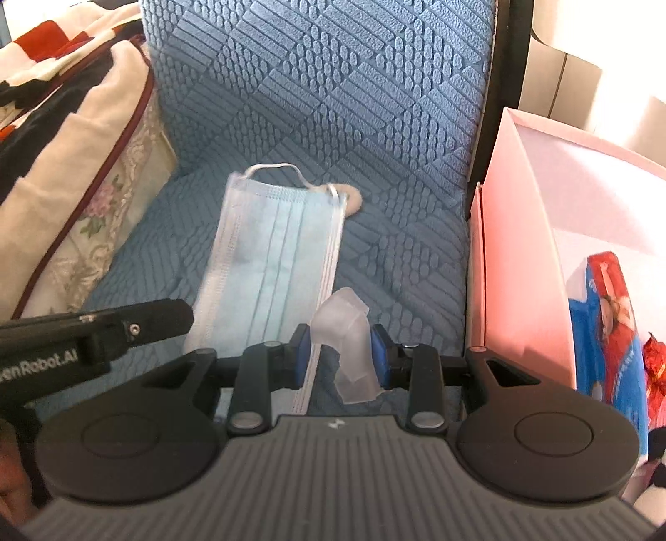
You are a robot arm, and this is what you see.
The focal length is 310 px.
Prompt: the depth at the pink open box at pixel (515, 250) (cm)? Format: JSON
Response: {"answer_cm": 16.2}

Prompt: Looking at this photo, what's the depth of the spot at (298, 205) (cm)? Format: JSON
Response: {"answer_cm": 22.8}

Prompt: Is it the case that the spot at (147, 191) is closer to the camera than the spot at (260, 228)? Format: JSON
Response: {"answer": false}

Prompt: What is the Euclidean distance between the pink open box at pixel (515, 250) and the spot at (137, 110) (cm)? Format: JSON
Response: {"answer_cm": 38.8}

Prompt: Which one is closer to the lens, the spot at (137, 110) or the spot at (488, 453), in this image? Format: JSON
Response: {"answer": "spot at (488, 453)"}

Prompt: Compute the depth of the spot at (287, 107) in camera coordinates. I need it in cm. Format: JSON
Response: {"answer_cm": 29.8}

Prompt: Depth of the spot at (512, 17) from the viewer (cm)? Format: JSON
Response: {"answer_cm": 16.0}

